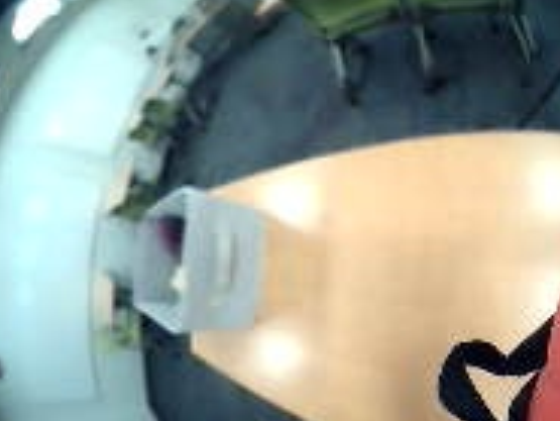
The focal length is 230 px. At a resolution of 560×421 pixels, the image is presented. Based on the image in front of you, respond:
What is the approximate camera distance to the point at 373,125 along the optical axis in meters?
1.263

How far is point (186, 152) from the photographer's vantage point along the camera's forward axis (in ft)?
9.611

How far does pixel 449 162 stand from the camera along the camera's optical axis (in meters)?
0.278

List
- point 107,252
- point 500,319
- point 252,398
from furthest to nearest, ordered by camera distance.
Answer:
1. point 107,252
2. point 252,398
3. point 500,319

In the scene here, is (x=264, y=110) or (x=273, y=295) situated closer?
(x=273, y=295)

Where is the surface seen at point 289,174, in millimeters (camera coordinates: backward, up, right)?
(-475, 74, 18)

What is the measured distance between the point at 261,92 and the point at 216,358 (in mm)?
2267

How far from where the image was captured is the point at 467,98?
3.038 feet

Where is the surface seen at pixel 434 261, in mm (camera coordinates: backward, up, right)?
(-257, -62, 197)

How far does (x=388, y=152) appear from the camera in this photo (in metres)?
0.345

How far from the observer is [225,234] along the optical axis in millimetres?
393

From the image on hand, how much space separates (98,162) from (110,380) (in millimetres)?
2808

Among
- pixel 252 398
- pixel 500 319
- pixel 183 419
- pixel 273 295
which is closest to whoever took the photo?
pixel 500 319

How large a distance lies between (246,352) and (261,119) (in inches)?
76.39

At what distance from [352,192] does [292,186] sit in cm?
13.1

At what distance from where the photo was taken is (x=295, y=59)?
1997mm

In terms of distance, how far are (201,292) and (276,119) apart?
1762mm

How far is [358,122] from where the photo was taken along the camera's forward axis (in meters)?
1.341

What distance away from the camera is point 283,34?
2.326 metres

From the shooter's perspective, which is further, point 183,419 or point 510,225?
point 183,419

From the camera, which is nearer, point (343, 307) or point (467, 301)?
point (467, 301)

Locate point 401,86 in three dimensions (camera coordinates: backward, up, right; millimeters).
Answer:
(-1208, 759, 695)

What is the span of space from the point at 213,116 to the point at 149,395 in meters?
3.800
